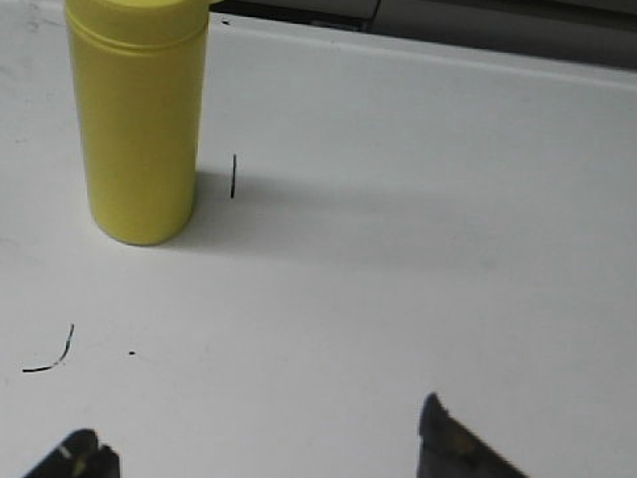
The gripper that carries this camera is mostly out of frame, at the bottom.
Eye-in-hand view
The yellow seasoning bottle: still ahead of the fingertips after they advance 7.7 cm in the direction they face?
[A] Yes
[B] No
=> A
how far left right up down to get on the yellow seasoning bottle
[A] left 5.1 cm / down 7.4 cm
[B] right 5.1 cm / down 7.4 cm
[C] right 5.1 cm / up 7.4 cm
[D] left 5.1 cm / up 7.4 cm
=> D
